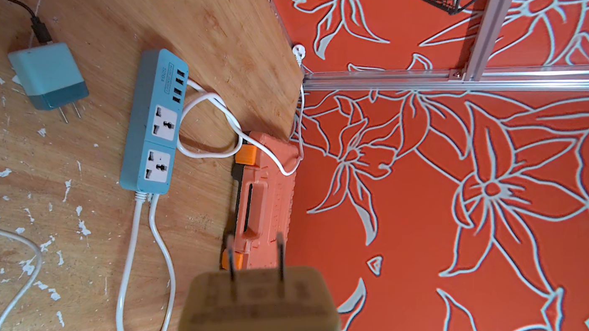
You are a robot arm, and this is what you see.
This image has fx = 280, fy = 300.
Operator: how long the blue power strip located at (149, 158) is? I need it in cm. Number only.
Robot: 15.8
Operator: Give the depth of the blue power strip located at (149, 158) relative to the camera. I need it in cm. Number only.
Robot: 33.2
